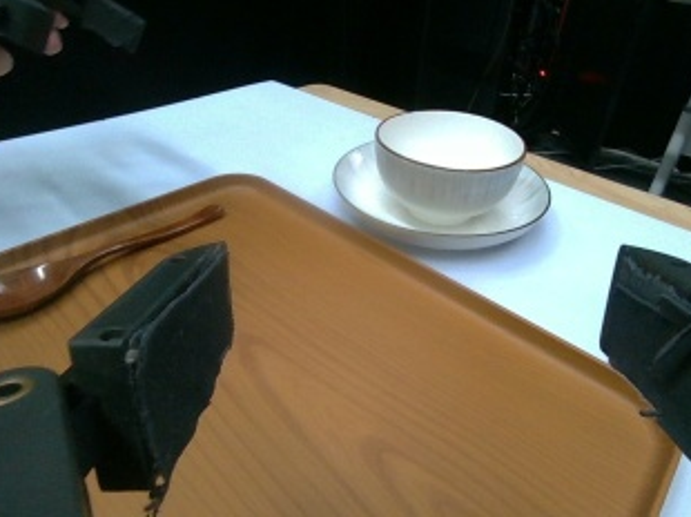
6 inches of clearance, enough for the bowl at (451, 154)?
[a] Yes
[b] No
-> a
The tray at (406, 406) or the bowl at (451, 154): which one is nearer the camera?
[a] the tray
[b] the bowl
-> a
